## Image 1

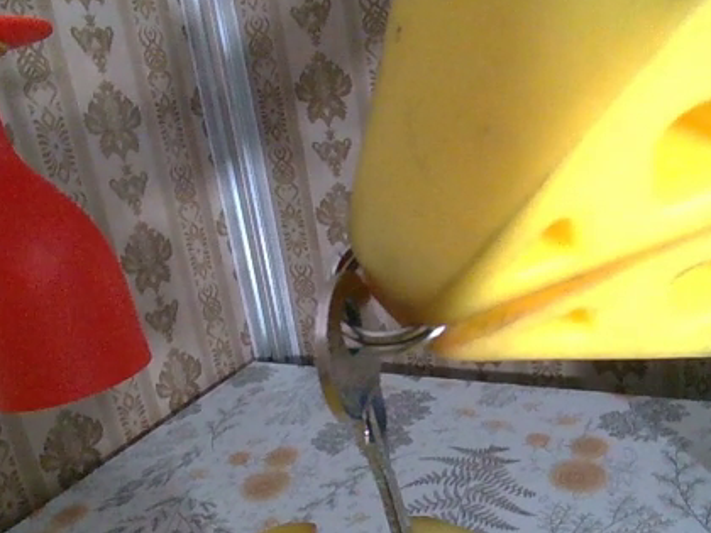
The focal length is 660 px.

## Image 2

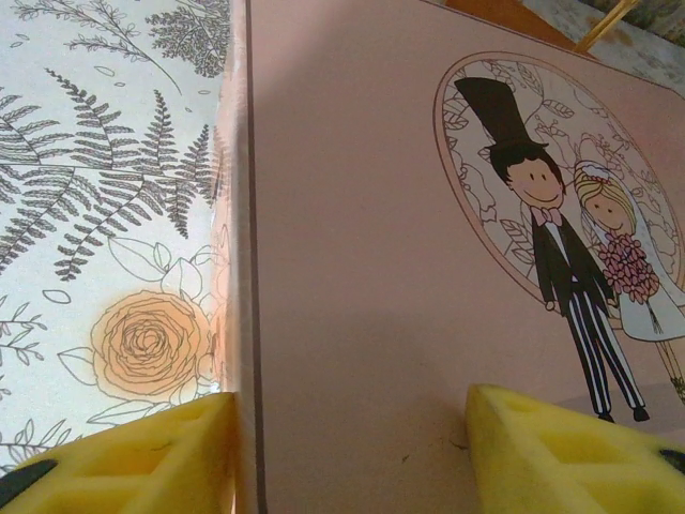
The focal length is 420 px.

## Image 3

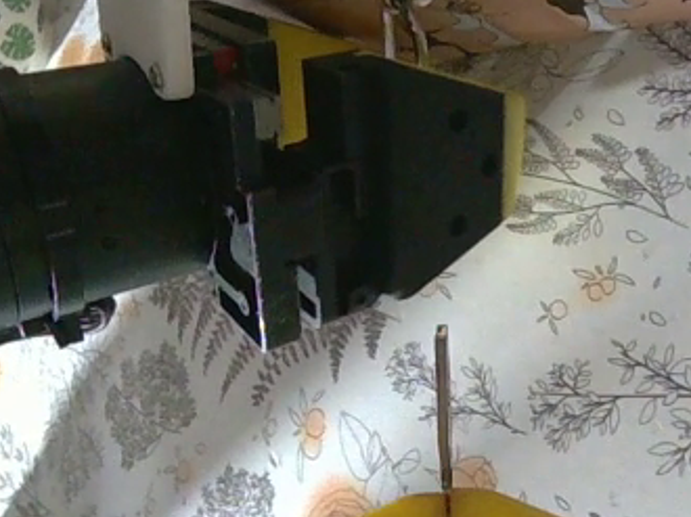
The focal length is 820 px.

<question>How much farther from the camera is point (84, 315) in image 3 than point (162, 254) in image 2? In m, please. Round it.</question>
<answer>0.04 m</answer>
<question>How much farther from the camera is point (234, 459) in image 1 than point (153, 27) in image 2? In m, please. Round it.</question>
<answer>0.35 m</answer>
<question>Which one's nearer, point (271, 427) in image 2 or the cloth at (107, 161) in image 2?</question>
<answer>point (271, 427) in image 2</answer>
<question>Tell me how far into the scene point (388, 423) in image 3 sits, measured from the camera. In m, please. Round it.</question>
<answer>0.27 m</answer>
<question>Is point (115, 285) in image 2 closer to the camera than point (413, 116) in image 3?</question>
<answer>yes</answer>
